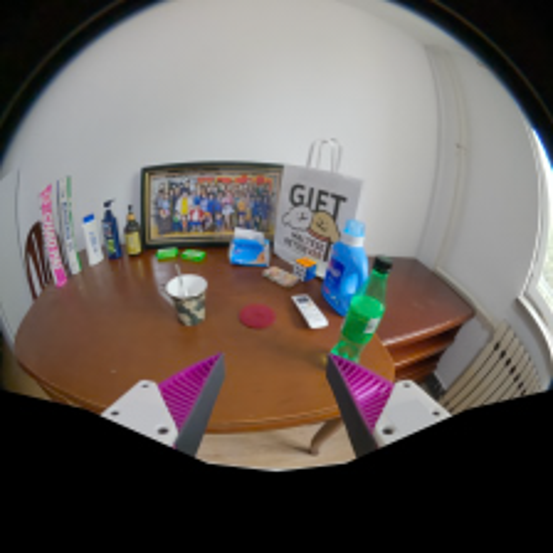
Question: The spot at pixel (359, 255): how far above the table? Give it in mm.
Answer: 171

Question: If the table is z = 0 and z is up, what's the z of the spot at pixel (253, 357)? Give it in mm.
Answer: 0

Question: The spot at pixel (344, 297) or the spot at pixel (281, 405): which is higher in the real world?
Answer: spot at pixel (344, 297)

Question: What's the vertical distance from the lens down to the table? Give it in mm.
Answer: 359

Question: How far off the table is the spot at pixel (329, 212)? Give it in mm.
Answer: 229

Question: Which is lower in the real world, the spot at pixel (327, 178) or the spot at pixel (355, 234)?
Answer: spot at pixel (355, 234)

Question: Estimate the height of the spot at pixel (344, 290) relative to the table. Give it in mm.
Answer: 69

